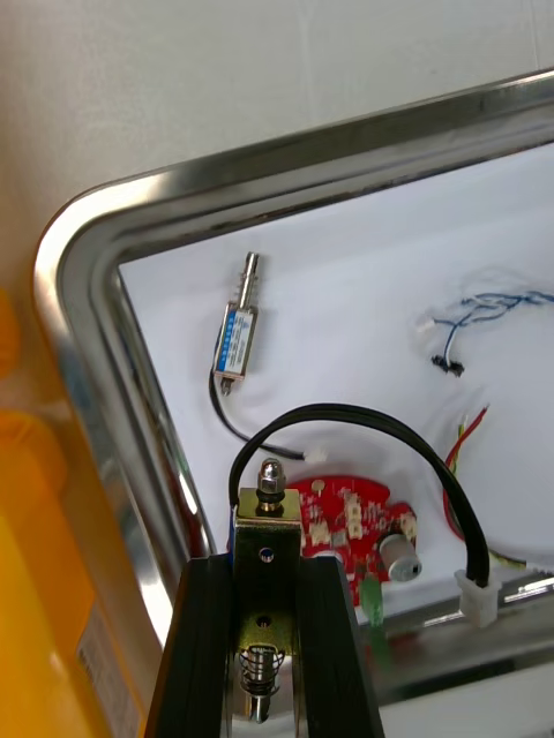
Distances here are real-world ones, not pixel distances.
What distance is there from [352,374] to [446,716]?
0.216 metres

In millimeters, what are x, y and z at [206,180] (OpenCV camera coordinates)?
(-21, -63, 161)

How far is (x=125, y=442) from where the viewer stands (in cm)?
18.8

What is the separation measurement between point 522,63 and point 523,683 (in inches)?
12.67

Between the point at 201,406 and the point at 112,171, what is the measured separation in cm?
10.7

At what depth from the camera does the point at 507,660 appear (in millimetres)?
214

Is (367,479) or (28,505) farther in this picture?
(367,479)

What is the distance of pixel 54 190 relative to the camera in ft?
0.612

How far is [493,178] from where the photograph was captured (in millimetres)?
195

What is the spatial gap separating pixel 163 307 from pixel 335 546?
0.138m

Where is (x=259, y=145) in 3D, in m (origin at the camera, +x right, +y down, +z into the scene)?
(-0.002, -0.075, 0.159)

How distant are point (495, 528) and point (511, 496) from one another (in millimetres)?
19

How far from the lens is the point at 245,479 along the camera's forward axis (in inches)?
8.49

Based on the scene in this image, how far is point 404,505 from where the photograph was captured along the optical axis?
0.699 ft

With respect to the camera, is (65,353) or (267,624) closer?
(267,624)

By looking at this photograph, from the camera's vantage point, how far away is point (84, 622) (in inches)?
7.42

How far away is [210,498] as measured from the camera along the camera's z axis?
217 mm

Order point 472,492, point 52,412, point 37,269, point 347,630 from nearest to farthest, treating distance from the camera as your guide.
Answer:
point 347,630 → point 37,269 → point 52,412 → point 472,492

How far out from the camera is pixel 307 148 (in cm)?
16.0

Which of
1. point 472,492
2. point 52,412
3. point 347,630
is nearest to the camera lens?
point 347,630

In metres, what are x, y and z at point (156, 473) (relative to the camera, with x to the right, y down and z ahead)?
(-0.049, 0.052, 0.204)

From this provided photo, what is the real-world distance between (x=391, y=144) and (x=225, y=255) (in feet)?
0.255

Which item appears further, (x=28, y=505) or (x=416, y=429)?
(x=416, y=429)
